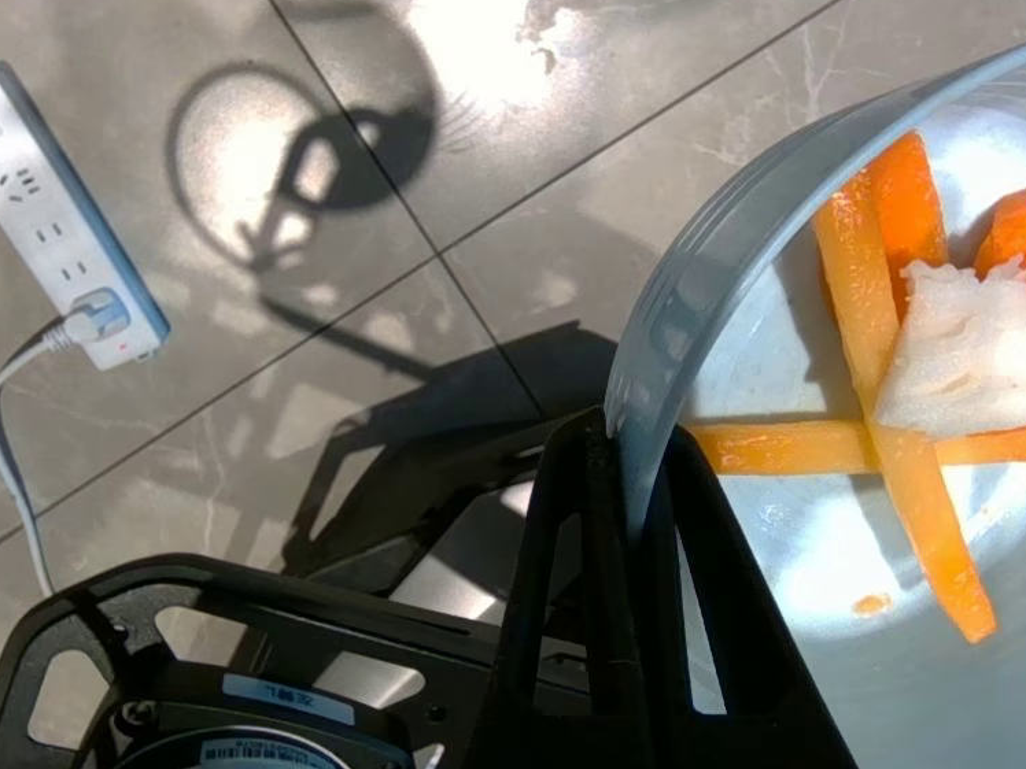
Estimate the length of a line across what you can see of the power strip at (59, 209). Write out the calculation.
Actual size ≈ 6.3 cm
Opposite edges: (11, 242), (86, 192)
Size in the image = √((86 − 11)² + (242 − 192)²) = 90 px
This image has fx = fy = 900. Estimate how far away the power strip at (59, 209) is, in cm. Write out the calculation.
Distance = focal length × actual size ÷ size in the image = 900 × 6.3 ÷ 90 = 63.0 cm
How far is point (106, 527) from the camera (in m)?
0.78
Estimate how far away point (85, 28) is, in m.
0.61
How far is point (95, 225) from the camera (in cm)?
65.0
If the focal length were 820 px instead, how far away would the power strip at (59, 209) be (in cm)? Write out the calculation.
Distance = focal length × actual size ÷ size in the image = 820 × 6.3 ÷ 90 = 57.4 cm
